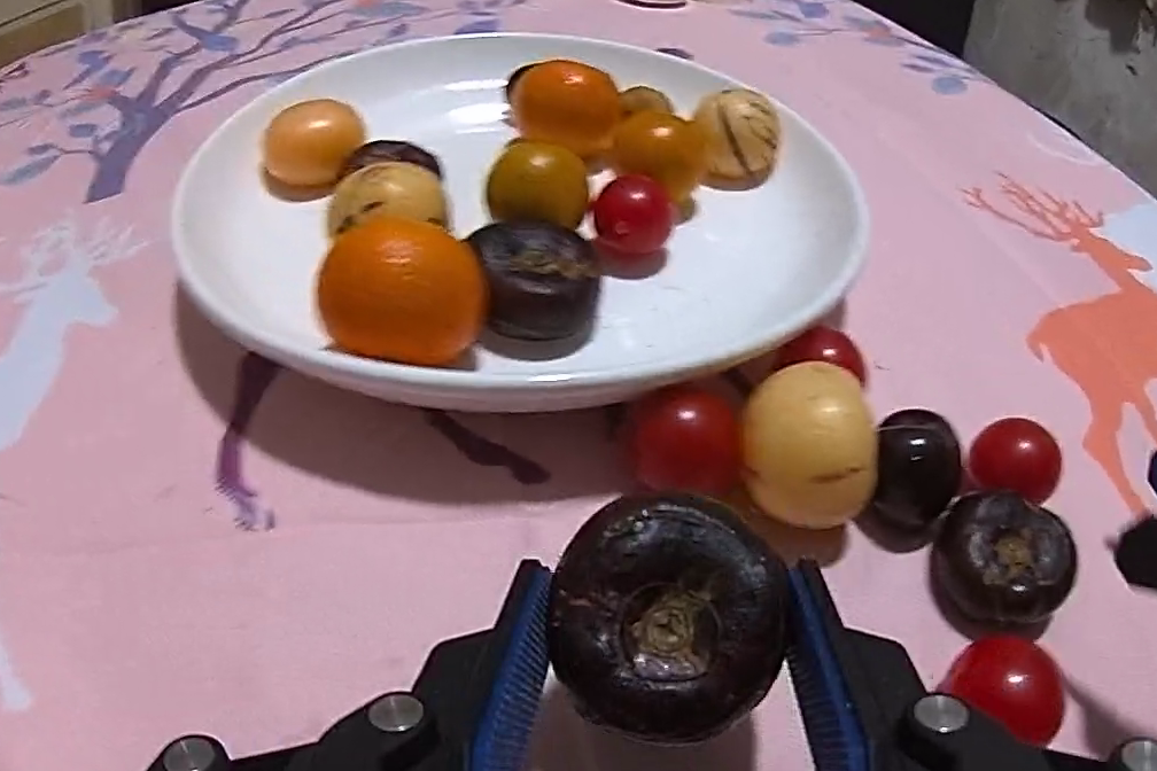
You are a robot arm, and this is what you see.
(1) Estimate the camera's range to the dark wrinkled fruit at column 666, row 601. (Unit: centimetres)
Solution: Around 10.9 centimetres.
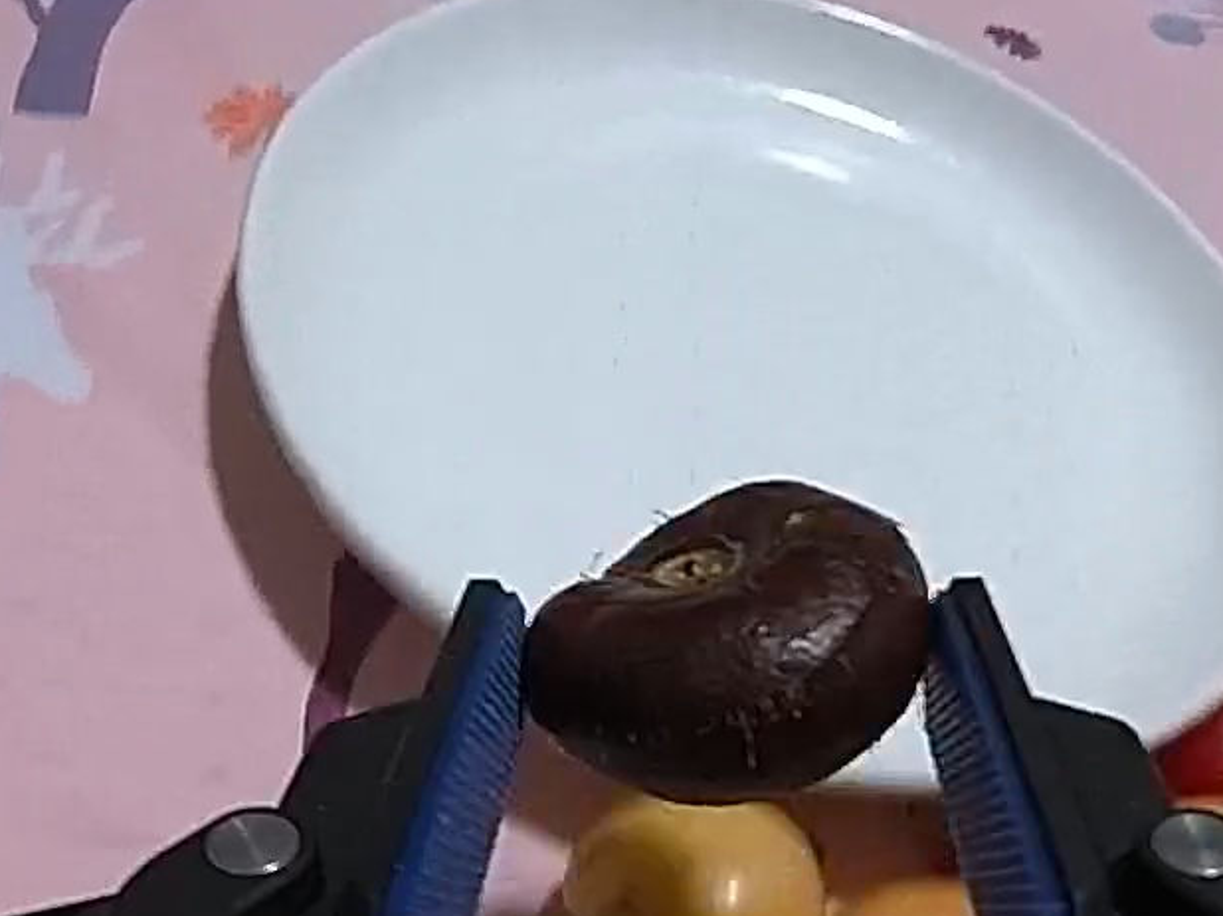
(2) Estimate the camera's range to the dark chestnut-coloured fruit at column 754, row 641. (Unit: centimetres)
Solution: Around 11.0 centimetres.
